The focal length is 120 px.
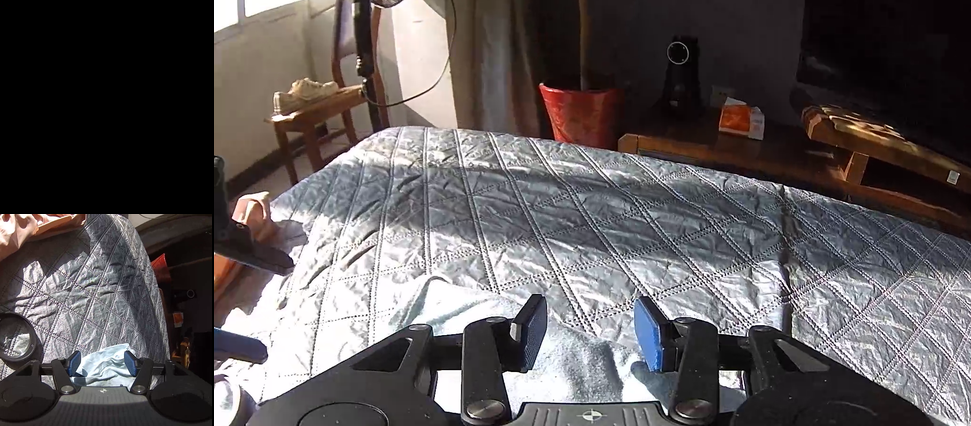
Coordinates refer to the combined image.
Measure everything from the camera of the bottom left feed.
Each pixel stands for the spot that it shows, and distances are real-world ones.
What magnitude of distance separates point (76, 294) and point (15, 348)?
0.443ft

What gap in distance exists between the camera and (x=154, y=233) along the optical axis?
720 mm

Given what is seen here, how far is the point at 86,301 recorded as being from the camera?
0.223 metres

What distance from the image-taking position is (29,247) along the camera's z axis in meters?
0.150

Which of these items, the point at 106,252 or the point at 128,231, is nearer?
the point at 106,252

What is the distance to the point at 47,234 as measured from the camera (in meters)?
0.160

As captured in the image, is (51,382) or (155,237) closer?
(51,382)

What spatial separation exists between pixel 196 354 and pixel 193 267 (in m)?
0.763

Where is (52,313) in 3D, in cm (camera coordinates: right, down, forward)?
(-8.3, -1.1, 17.8)

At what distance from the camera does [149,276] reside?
1.314 feet

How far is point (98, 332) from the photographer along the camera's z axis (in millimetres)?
236

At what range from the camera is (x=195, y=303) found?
82.7cm

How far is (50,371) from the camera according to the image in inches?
3.17

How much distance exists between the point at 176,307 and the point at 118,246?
2.958 feet

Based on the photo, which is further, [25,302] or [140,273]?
[140,273]

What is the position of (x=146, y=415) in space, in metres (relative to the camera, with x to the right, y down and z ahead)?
(0.019, 0.042, 0.040)

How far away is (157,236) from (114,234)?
0.682 m
